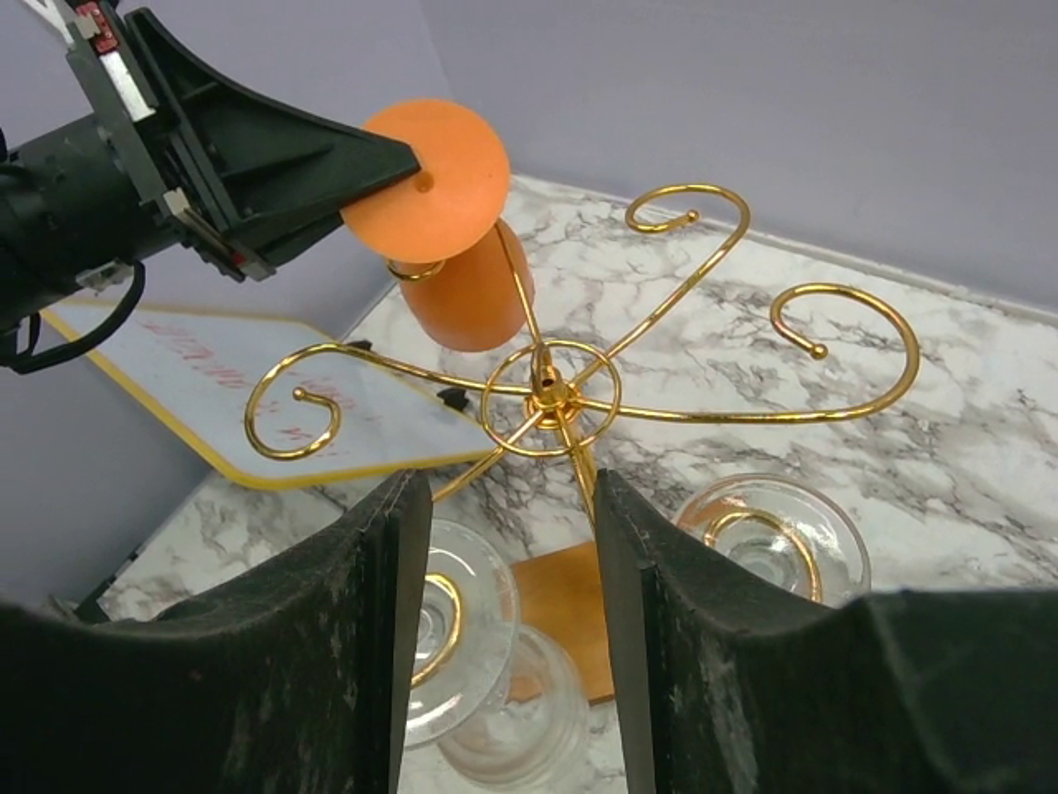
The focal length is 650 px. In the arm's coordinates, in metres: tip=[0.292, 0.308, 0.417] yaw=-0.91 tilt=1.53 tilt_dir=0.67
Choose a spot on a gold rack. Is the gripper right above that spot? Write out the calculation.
Gold rack: pixel (552, 397)
Going straight down, the gripper lands at: (665, 763)
Gap right in the image ~ -0.004 m
Gap up in the image ~ 0.080 m
Image right, in the arm's axes = (cos(yaw), sin(yaw)) = (cos(-0.91), sin(-0.91)) = (0.614, -0.790)
Image up, in the arm's axes = (-sin(yaw), cos(yaw)) = (0.790, 0.614)
Move = gap right * image right + gap up * image up = -0.004 * (0.614, -0.790) + 0.080 * (0.790, 0.614) = (0.061, 0.052) m
Goal = tip + move = (0.292, 0.308) + (0.061, 0.052) = (0.353, 0.360) m
Distance to move = sqrt(0.061**2 + 0.052**2) = 0.080 m
Lined up (within 0.02 m)? 0.080 >= 0.02, so no
